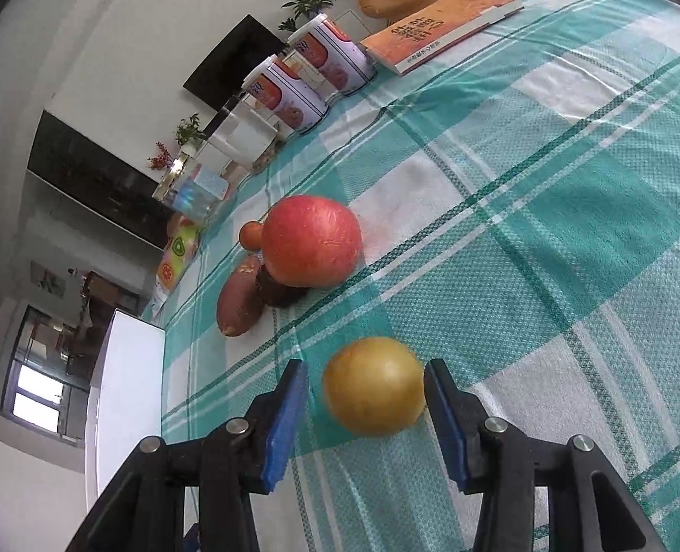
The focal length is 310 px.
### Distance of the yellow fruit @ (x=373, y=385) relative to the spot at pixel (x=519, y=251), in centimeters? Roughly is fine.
10

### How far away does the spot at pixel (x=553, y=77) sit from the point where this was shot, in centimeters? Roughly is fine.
16

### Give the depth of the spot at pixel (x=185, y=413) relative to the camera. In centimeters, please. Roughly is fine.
30

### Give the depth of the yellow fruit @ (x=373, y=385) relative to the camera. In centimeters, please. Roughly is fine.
12

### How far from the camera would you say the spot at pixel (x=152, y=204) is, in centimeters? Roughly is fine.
277

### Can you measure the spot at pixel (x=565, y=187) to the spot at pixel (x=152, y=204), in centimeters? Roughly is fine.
347

